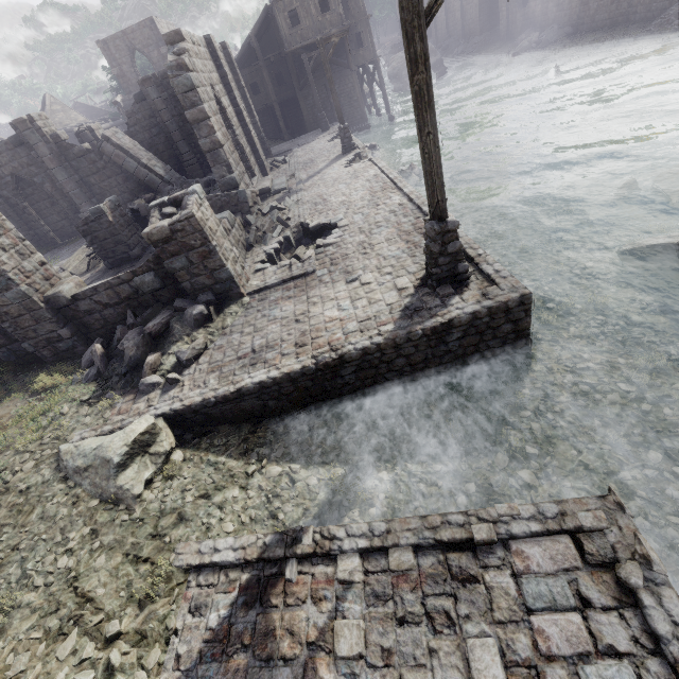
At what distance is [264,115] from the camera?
3403 cm

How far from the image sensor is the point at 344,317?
7.06m

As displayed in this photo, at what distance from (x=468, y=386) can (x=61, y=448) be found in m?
7.76

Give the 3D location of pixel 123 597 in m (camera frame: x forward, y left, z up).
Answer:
(4.45, 2.83, -3.39)

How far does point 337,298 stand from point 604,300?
6.02m

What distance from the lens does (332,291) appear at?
8.01 metres

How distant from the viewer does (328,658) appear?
359cm

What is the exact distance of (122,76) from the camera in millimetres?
33125

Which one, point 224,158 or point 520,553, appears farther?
point 224,158

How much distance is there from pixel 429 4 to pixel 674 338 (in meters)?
7.12

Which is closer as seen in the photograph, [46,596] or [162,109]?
[46,596]

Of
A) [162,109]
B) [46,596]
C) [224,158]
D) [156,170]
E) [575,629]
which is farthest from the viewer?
[162,109]

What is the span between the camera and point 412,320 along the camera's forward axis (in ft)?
20.7

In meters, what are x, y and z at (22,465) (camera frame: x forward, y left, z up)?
(6.32, 5.90, -2.34)

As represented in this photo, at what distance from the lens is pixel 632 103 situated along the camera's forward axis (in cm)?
1697

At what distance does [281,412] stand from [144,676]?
3888mm

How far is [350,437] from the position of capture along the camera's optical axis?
20.5ft

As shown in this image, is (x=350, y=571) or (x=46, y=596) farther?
(x=46, y=596)

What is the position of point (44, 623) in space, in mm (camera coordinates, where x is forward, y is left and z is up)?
(4227, 3678, -3533)

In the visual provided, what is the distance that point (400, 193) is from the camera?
448 inches

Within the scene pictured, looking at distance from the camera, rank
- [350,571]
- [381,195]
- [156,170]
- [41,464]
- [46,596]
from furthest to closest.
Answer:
[156,170] > [381,195] > [41,464] > [46,596] > [350,571]

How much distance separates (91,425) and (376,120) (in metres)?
36.3

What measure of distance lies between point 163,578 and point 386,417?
4165mm
